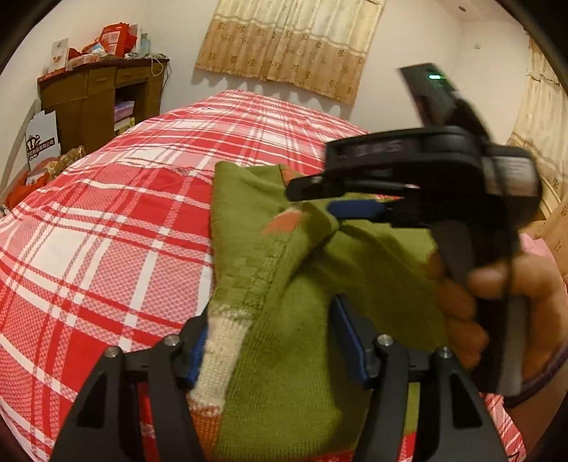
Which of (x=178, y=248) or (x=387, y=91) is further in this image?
(x=387, y=91)

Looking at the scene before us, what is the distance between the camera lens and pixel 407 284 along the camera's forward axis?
0.14 metres

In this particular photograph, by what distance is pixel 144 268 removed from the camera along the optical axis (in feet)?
0.36

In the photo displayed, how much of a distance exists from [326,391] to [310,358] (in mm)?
19

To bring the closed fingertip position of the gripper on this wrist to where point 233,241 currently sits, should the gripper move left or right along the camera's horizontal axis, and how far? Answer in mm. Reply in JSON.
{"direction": "left", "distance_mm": 27}

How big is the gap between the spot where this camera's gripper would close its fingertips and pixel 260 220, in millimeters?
61

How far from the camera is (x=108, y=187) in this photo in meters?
0.15

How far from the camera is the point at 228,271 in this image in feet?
0.35

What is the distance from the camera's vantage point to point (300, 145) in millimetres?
394

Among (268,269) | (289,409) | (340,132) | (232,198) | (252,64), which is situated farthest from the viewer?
(252,64)

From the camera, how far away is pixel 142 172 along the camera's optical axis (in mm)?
178

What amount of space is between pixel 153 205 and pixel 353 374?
0.558ft

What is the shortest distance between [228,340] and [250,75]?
2.10 meters

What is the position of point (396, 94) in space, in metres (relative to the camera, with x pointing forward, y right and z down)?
(1.549, 1.198, -1.476)

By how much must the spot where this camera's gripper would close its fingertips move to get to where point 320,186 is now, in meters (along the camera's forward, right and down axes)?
(0.014, 0.030, -0.073)

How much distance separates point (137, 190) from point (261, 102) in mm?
828

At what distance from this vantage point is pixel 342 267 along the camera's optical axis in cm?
13.5

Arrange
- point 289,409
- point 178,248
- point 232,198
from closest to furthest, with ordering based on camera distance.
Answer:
1. point 289,409
2. point 178,248
3. point 232,198

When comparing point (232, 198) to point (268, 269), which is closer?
point (268, 269)

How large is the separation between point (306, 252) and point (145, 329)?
0.10 m

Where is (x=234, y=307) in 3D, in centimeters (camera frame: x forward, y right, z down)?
(9.1, -1.9, 2.9)

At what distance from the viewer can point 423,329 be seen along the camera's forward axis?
0.381 ft

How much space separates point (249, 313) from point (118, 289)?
3.02 inches

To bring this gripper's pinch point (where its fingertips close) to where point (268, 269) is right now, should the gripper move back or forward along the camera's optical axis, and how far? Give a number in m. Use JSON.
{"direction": "back", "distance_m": 0.022}

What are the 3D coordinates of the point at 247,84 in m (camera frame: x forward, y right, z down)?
(1.618, -0.279, -1.471)

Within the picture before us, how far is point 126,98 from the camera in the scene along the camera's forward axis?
1.19 meters

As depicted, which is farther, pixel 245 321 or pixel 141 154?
pixel 141 154
